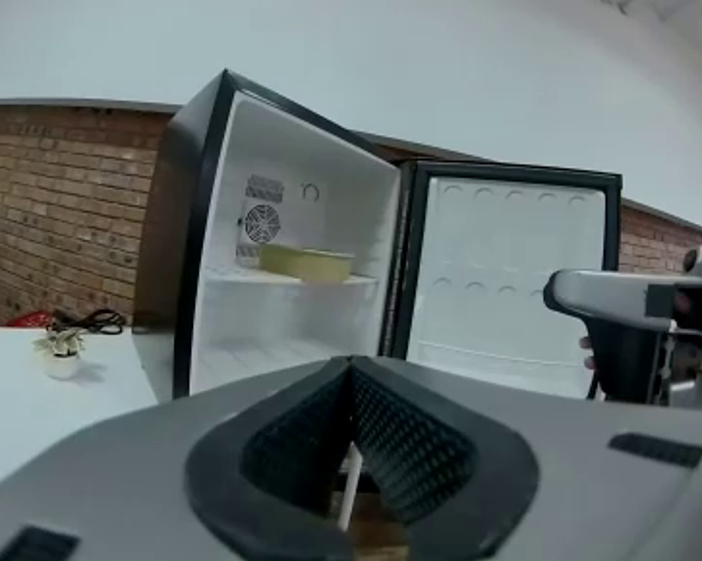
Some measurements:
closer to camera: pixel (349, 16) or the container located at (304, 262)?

The container located at (304, 262)

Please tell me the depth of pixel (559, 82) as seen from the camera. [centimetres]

92.4 centimeters

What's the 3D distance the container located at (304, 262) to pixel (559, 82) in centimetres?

136.7 centimeters

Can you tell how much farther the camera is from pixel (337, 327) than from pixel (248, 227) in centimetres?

12.1 centimeters

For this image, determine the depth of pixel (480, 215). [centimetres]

51.9 centimeters

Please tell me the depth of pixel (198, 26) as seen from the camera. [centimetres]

72.4 centimeters

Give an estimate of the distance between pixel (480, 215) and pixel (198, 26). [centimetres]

115.6 centimeters

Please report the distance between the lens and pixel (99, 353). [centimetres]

48.8 centimeters

